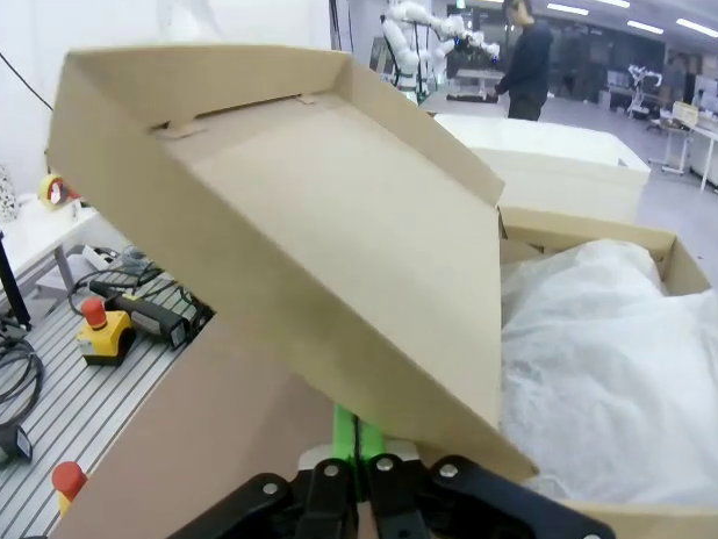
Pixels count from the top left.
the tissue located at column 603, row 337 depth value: 10.0 in
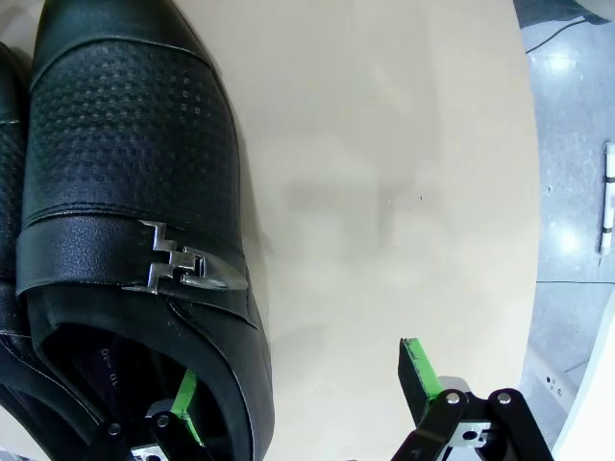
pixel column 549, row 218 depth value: 43.1 in
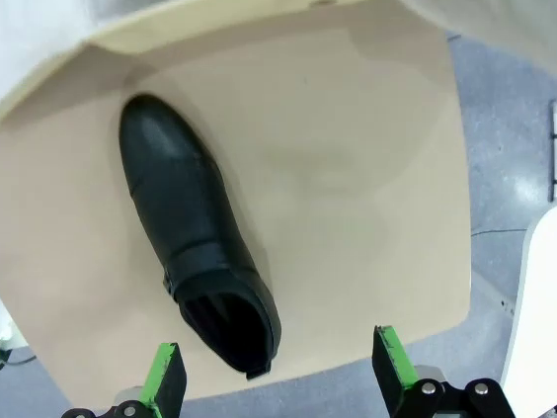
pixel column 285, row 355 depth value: 16.3 in
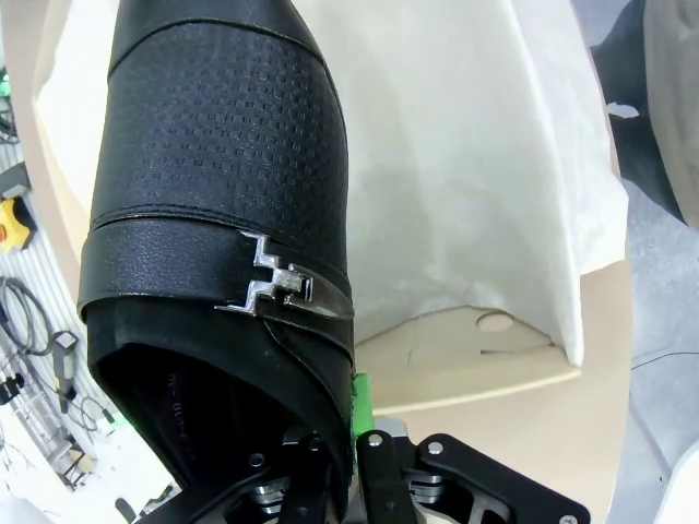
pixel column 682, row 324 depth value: 43.1 in
